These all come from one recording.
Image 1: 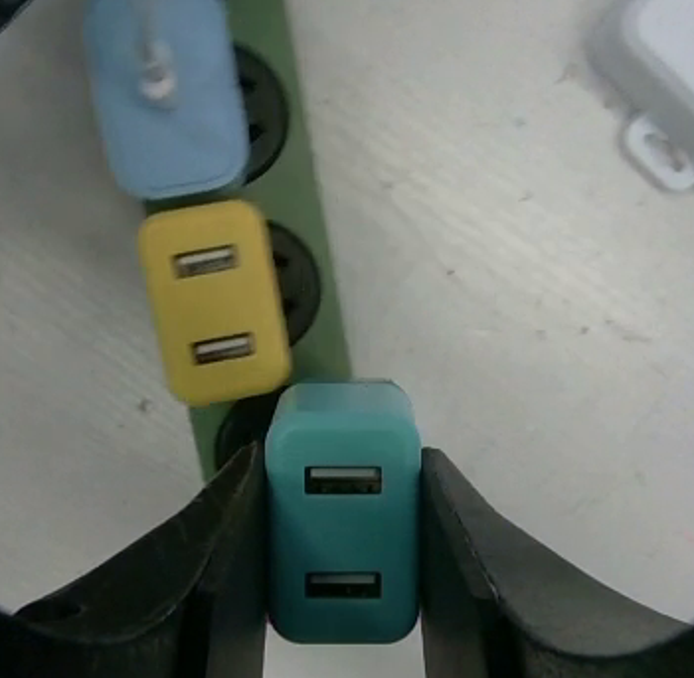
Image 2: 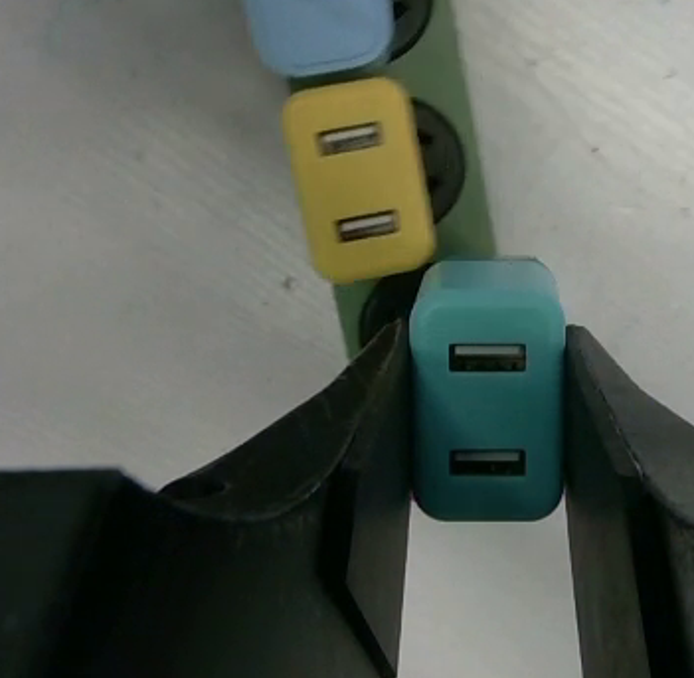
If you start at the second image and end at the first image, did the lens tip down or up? up
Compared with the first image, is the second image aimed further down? yes
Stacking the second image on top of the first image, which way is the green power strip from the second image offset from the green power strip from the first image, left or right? right
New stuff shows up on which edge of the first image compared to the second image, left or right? right
